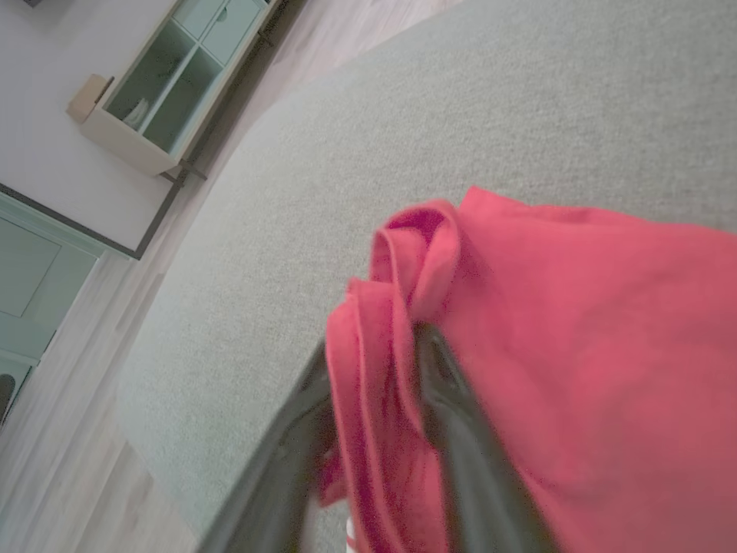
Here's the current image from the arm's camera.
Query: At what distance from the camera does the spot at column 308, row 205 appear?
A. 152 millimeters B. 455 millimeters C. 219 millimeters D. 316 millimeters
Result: D
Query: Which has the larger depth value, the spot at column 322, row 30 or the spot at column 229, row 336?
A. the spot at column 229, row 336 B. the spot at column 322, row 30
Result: B
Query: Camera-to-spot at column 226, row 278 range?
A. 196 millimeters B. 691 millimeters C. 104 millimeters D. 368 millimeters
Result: D
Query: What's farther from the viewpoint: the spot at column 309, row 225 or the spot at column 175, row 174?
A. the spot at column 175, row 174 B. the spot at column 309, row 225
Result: A
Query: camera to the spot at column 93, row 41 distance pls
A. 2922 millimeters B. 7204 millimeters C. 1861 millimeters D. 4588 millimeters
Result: C
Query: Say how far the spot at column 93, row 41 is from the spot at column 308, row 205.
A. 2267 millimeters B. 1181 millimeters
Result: A
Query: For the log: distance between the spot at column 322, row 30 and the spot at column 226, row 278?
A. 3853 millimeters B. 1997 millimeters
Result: B
